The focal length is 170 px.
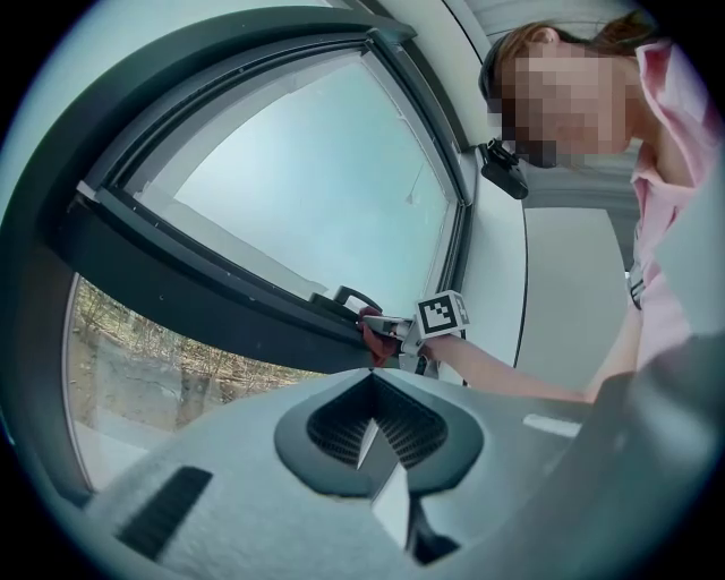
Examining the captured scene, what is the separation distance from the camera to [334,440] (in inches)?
2.73

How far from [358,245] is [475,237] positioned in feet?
2.067

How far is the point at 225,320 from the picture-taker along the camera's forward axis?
0.175m

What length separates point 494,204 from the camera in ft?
2.341

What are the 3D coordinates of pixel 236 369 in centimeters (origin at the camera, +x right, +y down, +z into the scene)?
(-105.8, 67.6, 111.3)

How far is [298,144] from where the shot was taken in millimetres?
268

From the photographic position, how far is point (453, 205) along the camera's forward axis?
2.491ft

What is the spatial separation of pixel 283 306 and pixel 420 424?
205 millimetres

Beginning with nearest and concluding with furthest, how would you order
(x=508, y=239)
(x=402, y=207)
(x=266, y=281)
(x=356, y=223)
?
(x=266, y=281) → (x=356, y=223) → (x=402, y=207) → (x=508, y=239)

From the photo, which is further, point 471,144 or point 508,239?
point 471,144

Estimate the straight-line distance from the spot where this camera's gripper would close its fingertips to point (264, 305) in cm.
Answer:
16.6

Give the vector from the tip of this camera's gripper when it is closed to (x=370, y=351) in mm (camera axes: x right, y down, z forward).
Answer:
(1, 80, 227)

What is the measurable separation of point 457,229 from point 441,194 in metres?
0.197

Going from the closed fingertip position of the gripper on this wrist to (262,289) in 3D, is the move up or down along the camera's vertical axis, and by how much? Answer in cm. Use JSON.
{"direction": "up", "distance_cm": 5.0}

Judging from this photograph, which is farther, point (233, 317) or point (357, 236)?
point (357, 236)

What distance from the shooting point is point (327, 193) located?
1.083ft

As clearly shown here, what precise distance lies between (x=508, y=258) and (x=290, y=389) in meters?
0.818

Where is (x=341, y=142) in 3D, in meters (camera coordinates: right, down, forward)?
(-0.060, -0.343, 0.333)

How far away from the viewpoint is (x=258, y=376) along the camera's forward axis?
1242 millimetres

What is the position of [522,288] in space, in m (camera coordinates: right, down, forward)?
(0.579, 0.006, 0.508)

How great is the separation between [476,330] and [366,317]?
46.6 cm

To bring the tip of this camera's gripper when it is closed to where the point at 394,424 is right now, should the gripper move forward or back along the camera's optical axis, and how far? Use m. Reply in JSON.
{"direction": "back", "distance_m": 0.026}

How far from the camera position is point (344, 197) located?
36.1cm

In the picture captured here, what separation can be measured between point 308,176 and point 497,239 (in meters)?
0.780

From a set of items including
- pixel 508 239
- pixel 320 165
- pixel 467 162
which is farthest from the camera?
pixel 467 162

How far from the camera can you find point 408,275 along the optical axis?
57.4 centimetres

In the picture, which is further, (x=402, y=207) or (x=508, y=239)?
(x=508, y=239)
